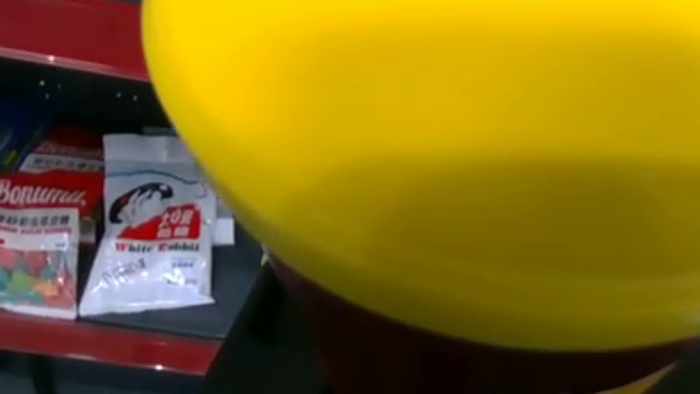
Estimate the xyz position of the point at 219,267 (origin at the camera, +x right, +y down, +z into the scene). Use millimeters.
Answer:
(-150, 81, 688)

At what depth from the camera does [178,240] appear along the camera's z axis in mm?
669

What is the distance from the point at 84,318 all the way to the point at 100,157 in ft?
0.699

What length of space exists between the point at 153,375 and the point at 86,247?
0.414 m

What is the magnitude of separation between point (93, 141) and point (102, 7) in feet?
1.661

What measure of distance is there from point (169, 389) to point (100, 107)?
48.4 cm

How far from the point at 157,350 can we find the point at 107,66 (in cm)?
40.5

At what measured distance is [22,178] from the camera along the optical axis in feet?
2.312

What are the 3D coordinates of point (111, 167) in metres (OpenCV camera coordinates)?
(-0.279, -0.035, 0.705)

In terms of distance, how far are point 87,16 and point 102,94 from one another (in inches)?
19.99

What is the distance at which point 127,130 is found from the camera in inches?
31.42

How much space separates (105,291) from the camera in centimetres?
64.8

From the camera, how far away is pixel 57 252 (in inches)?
25.94

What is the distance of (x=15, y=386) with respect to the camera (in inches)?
38.57

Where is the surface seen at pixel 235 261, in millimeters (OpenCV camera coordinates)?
(-133, 76, 693)

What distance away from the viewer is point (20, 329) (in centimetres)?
64.7

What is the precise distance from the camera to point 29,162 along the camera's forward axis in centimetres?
73.5

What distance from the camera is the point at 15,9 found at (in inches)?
12.58
